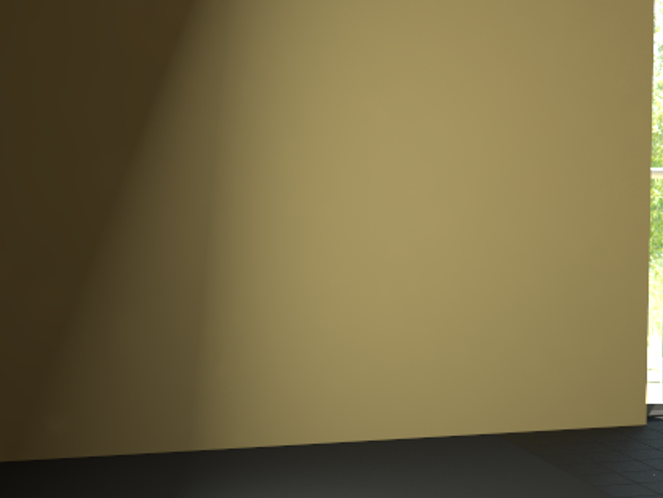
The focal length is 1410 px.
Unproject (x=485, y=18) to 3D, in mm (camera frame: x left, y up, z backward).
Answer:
(-570, 854, -5192)

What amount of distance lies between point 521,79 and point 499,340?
0.99 meters

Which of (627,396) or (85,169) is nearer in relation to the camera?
(85,169)

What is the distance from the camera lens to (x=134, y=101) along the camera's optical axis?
490 cm

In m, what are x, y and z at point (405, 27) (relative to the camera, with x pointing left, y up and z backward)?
(-0.27, 0.80, -5.12)

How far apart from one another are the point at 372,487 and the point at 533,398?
109 centimetres

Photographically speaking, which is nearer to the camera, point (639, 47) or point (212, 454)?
point (212, 454)

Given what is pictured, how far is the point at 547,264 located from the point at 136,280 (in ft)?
5.03

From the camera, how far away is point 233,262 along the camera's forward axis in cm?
502

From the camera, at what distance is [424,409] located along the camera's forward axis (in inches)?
206

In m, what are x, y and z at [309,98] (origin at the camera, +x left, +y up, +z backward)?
(0.07, 0.54, -5.05)

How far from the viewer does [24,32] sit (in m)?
4.79

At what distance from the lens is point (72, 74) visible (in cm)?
484

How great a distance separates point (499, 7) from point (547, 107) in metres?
0.42

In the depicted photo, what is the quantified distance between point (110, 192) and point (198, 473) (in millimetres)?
998

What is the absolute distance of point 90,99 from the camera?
486cm

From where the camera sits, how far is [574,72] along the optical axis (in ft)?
17.4

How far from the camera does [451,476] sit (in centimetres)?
462

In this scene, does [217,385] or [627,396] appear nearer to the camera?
[217,385]

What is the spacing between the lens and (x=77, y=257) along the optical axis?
4.89m

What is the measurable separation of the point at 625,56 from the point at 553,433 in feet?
4.81
